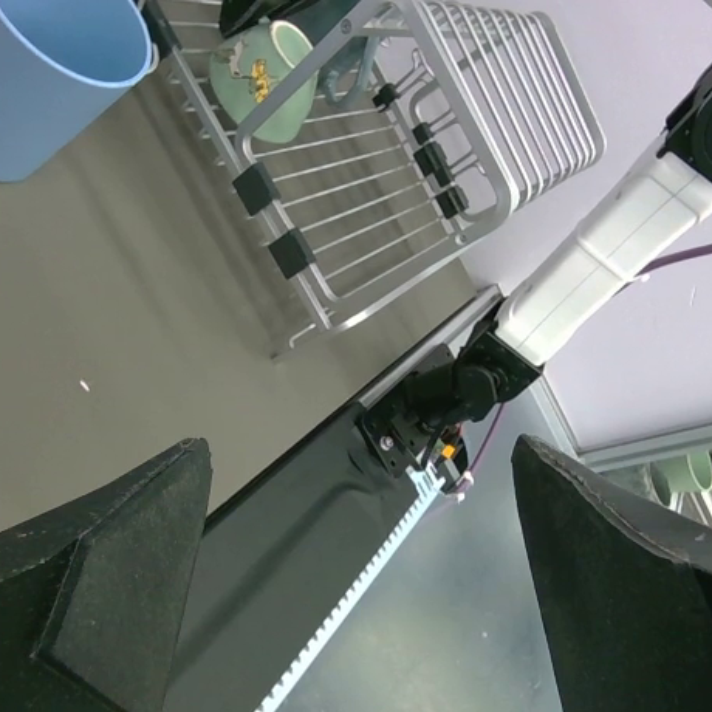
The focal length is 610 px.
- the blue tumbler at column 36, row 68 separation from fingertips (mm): 267
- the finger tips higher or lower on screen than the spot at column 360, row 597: higher
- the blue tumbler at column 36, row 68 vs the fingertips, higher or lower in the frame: higher
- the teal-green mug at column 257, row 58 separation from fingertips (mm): 428
